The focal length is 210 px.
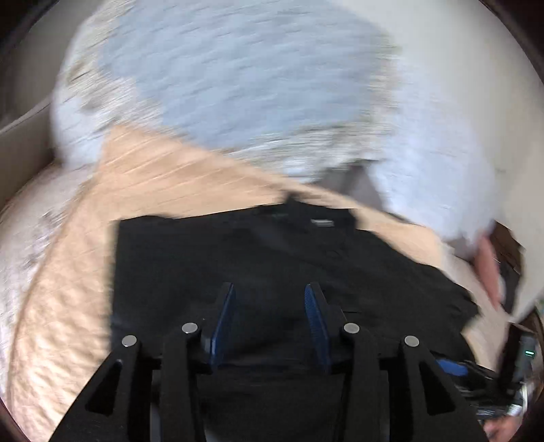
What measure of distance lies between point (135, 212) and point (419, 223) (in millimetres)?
687

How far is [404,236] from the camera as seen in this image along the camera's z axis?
0.47 m

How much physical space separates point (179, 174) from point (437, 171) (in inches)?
26.25

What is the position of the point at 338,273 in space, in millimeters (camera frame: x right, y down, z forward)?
(98, 59, 280)

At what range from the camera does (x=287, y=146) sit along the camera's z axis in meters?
0.34

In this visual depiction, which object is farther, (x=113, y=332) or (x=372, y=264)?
(x=372, y=264)

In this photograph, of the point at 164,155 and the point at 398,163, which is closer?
the point at 164,155

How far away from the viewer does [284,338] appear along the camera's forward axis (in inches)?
7.05

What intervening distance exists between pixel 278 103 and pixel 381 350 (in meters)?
0.36

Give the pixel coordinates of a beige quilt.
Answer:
(68, 272)

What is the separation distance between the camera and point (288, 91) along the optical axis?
29.7 cm

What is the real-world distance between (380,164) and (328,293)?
0.36 m

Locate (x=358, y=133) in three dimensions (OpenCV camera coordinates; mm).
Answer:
(185, -203, 366)

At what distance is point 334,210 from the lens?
40.4 centimetres

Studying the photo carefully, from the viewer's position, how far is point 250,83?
0.28m

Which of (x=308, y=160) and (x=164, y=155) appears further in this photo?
(x=308, y=160)

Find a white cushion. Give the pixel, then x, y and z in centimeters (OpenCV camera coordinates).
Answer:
(435, 153), at (48.5, -22.9, 42.7)

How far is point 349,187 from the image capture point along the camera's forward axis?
0.46 m

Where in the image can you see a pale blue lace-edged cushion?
[238, 85]

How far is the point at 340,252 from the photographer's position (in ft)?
1.07
